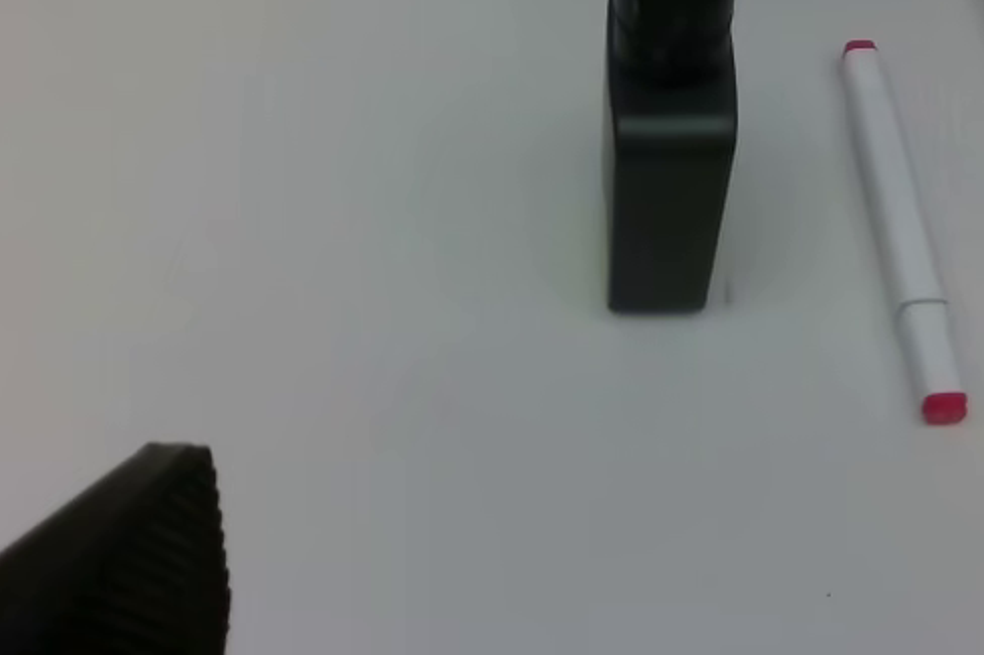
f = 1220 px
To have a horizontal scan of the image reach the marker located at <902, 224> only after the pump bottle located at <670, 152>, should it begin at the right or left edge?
Left
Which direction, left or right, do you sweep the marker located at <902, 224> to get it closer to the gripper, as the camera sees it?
Left
